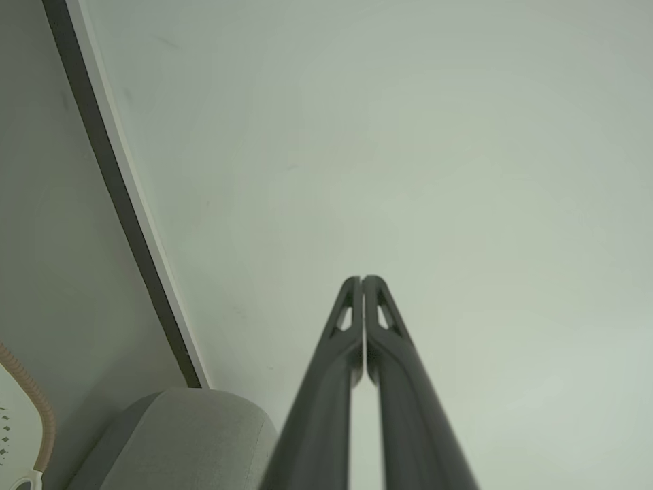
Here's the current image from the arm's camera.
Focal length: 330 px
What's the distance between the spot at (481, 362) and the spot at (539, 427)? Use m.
0.376 m.
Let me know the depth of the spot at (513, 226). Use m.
0.649 m.
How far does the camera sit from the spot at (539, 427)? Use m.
0.939 m.
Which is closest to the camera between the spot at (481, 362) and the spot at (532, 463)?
The spot at (481, 362).
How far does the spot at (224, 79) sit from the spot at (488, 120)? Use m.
0.459 m.
